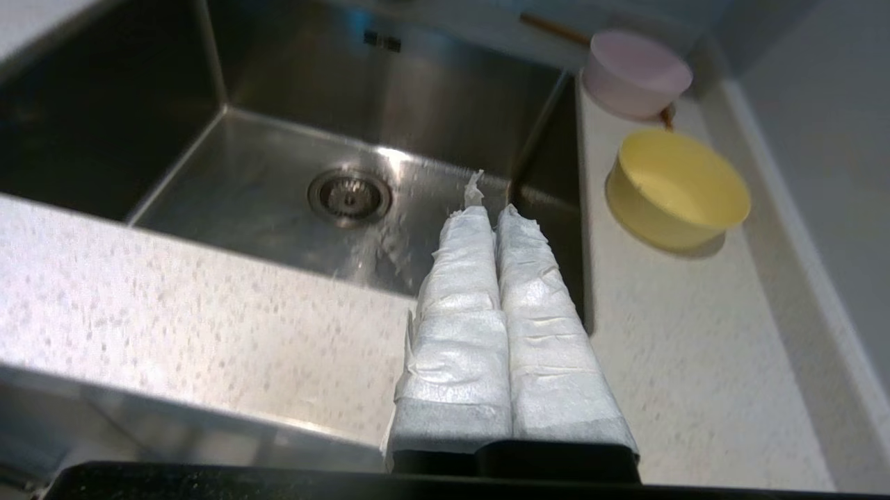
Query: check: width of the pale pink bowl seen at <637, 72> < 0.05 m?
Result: nope
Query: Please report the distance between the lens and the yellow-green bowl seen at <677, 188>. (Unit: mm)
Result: Roughly 423 mm.
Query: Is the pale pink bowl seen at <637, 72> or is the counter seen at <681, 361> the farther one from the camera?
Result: The pale pink bowl is the farther one.
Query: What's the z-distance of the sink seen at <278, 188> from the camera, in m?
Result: Somewhere near 0.64 m.
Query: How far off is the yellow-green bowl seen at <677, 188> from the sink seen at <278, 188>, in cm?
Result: About 51 cm.
